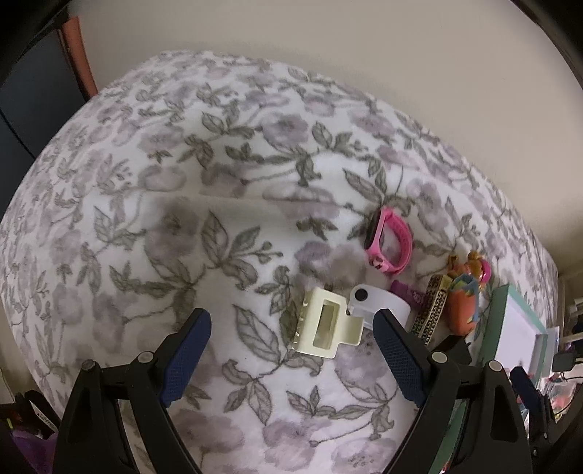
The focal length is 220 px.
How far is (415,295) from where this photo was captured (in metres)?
0.20

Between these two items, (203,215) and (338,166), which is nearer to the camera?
(203,215)

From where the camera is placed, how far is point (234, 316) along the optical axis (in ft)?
0.60

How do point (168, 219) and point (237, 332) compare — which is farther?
point (168, 219)

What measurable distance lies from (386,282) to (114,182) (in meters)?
0.34

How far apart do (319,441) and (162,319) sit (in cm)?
18.3

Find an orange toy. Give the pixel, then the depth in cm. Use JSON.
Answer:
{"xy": [461, 306], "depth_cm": 16.8}

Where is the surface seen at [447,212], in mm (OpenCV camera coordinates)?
(210, -52, 242)

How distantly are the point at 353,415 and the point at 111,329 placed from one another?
0.810 feet

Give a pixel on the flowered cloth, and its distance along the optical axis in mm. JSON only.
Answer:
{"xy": [164, 219], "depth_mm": 199}

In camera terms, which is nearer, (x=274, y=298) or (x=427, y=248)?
(x=274, y=298)

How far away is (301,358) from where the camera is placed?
17.6 centimetres

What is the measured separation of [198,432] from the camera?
0.14 m

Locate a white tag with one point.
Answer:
(379, 305)

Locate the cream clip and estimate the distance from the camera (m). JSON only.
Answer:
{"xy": [328, 328], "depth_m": 0.171}

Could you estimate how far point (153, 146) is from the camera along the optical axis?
0.23 m

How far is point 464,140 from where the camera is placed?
0.951 feet

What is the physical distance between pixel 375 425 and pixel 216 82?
1.724 feet

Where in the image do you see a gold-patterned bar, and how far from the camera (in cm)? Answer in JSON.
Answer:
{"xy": [432, 310], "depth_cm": 17.3}

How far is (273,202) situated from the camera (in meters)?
0.21

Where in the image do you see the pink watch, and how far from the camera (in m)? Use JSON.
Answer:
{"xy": [390, 246], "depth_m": 0.220}

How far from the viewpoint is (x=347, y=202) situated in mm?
231

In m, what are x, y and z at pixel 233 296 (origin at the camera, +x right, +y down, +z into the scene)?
(-0.049, 0.040, 0.187)
